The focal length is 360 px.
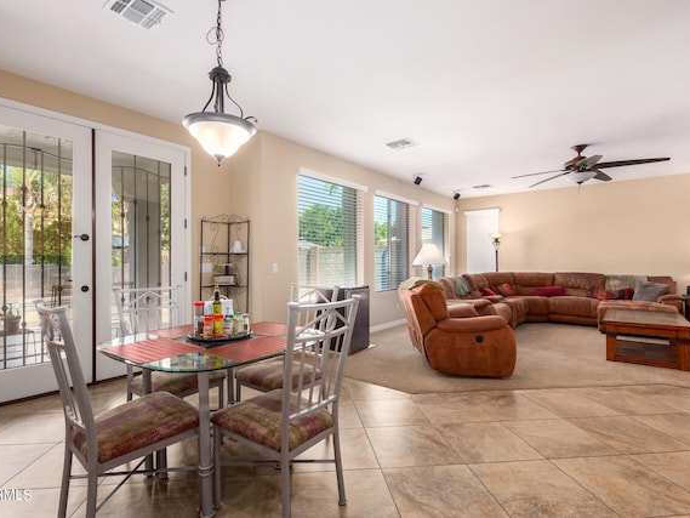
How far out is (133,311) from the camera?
2581mm

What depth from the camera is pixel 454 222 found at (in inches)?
342

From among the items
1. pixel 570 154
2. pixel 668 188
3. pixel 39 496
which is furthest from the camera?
pixel 668 188

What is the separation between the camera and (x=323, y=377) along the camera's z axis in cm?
174

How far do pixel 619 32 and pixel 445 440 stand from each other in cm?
295

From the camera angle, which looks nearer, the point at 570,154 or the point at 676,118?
the point at 676,118

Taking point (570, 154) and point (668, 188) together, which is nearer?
point (570, 154)

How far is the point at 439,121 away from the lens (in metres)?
3.98

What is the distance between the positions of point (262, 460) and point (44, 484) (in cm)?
113

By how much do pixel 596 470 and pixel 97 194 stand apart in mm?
4329

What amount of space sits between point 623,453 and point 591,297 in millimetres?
5223

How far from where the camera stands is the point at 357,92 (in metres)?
3.25

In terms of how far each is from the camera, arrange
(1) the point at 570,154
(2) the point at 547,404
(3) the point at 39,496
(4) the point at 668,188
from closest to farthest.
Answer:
1. (3) the point at 39,496
2. (2) the point at 547,404
3. (1) the point at 570,154
4. (4) the point at 668,188

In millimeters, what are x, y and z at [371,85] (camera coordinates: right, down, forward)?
(227, -1493, 3118)

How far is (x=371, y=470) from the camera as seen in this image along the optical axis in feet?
6.74

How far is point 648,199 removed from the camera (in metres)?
6.63

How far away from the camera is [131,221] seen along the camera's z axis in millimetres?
3565

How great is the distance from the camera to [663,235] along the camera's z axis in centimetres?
652

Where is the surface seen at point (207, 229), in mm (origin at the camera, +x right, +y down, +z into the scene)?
(-1608, -340, 4181)

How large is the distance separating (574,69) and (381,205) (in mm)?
3689

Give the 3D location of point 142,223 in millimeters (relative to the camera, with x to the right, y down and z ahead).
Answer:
(-2081, -360, 3645)

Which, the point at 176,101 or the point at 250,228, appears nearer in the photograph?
the point at 176,101

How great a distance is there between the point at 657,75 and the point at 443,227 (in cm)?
545
